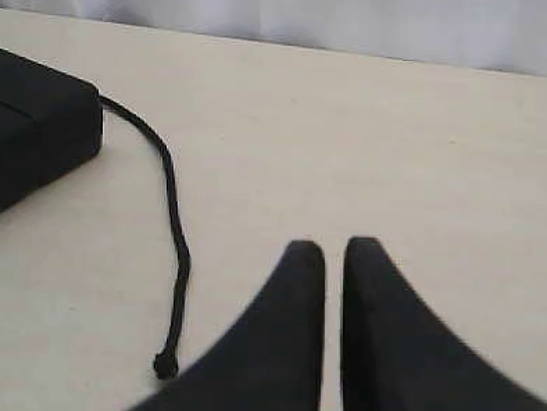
Prompt: I'm trying to figure out if the spot at <383, 299> or the spot at <290, 117> is closer to the camera. Which?
Response: spot at <383, 299>

Prompt: Can you measure the spot at <351, 35> to the spot at <206, 281>? Measure in inches. Digits only.
Response: 15.3

Prompt: Which is nearer to us in this shot, the spot at <206, 281> or the spot at <264, 174>?
Response: spot at <206, 281>

